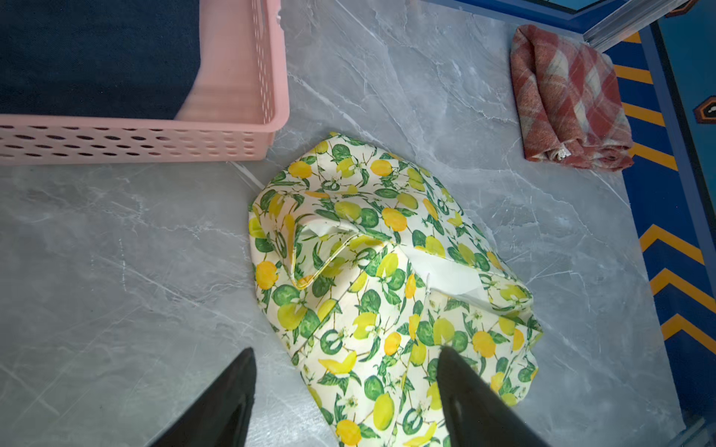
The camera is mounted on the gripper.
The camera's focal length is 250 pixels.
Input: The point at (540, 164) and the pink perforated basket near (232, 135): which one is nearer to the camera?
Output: Comparing how far the point at (540, 164) and the pink perforated basket near (232, 135) are from the camera, the nearer is the pink perforated basket near (232, 135).
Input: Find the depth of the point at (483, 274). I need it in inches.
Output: From the viewpoint of this photo, the point at (483, 274) is 10.3 inches away.
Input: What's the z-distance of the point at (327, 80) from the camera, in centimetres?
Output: The estimated depth of the point at (327, 80) from the camera is 29.8 centimetres.
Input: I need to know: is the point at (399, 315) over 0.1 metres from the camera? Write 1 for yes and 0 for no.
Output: 1
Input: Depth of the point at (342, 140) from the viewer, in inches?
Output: From the lens, the point at (342, 140) is about 10.8 inches away.
